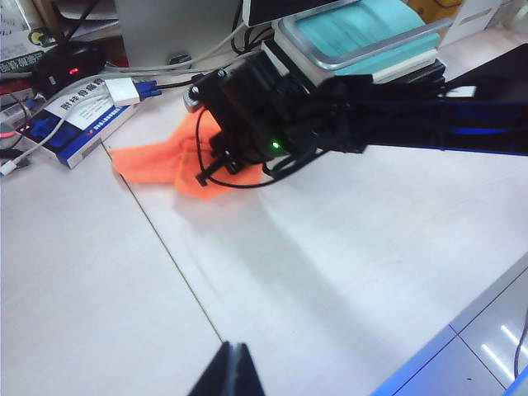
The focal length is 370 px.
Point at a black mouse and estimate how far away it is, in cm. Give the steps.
Location: (74, 61)
Opposite edges: (31, 81), (100, 47)
Size in the image = sqrt((100 - 31)**2 + (81 - 47)**2) = 77 px
Physical size ~ 11.3 cm
Distance from the camera = focal length * physical size / size in the image = 370 * 11.3 / 77 = 54.3 cm
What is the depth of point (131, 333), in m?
0.440
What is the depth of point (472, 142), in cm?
30.3
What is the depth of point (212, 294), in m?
0.477
